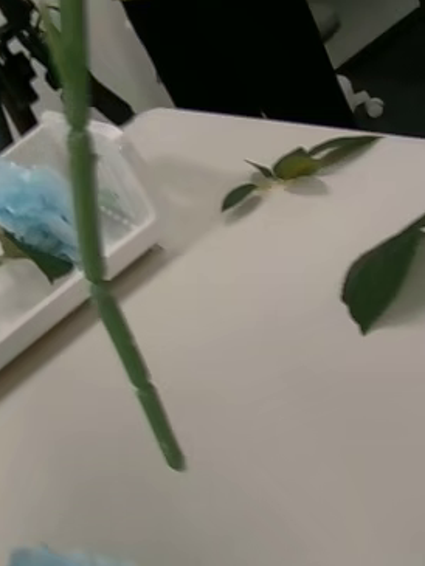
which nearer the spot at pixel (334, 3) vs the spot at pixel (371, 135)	The spot at pixel (371, 135).
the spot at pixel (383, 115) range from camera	89.8 in.
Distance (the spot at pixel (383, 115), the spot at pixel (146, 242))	74.7 in.
